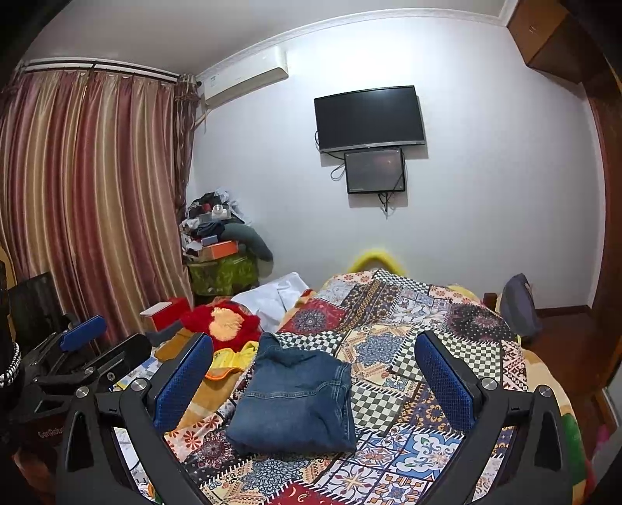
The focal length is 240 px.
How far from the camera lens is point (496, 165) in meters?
1.198

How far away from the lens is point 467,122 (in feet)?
3.913

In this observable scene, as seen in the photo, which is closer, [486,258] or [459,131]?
[459,131]

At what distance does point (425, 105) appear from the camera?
1272 mm

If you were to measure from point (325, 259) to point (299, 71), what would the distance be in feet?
5.270

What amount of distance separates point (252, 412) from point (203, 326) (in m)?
0.469

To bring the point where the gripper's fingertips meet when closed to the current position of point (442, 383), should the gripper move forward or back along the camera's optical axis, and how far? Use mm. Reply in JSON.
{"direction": "back", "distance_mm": 54}

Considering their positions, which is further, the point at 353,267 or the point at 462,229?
the point at 353,267

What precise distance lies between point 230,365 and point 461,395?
61.5 centimetres

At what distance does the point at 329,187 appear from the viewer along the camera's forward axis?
1.719 m

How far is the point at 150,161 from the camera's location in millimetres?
1527

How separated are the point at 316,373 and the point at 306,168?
1.599 m

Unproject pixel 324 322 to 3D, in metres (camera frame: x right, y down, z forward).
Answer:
(0.037, 0.211, 0.819)

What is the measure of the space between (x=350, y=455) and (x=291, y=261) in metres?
1.766

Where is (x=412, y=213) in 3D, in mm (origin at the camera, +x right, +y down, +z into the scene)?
(690, -339, 1547)

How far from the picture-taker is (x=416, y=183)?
1477 millimetres

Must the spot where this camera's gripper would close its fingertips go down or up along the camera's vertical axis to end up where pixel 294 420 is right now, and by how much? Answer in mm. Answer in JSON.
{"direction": "down", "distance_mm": 234}

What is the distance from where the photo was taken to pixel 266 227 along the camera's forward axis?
2.007 metres

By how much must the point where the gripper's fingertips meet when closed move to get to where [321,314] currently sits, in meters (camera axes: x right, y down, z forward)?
(0.029, 0.154, 0.719)

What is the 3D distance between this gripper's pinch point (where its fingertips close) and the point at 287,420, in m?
0.325

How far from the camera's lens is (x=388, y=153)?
1425 mm

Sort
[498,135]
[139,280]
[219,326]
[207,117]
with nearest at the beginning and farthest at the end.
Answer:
[219,326]
[498,135]
[139,280]
[207,117]

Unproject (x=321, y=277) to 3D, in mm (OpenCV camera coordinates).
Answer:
(68, 123, 1945)

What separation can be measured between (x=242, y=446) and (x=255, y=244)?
5.479 ft

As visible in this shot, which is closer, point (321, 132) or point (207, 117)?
point (321, 132)

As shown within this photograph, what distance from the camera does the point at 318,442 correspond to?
29.2 cm

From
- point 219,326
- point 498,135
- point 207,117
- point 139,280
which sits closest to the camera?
point 219,326
